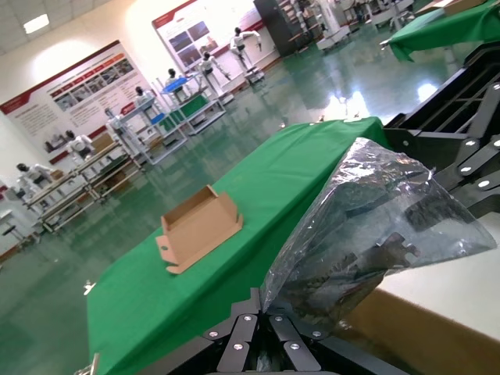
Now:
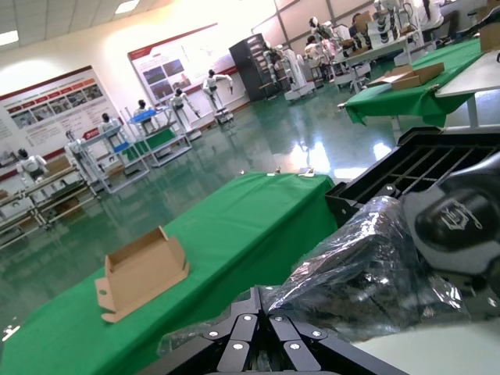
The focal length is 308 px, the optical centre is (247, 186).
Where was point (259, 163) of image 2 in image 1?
[295, 120]
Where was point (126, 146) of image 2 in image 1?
[162, 117]
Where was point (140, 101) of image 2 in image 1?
[170, 70]
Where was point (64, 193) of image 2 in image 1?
[111, 168]
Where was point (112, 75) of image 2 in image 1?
[140, 47]
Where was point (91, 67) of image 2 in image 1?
[118, 41]
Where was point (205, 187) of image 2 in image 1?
[242, 150]
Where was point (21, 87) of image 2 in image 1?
[59, 71]
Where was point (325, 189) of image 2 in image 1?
[375, 130]
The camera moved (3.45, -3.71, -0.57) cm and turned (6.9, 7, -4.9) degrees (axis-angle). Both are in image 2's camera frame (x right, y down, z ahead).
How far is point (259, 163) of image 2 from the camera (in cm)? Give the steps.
In image 1: (295, 120)
Lens distortion: small
Corrected for the turn = (295, 120) rotated by (-6.9, -7, 4.9) degrees = (260, 161)
Shift in y = 161 - 163 = -2 px, too small to triangulate
Depth ≈ 441.2 cm
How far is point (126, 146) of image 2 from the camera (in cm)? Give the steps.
In image 1: (162, 117)
Lens distortion: small
Corrected for the turn = (162, 117) rotated by (-6.9, -7, 4.9) degrees = (127, 144)
Shift in y = 144 - 146 = -2 px, too small to triangulate
Depth ≈ 656.7 cm
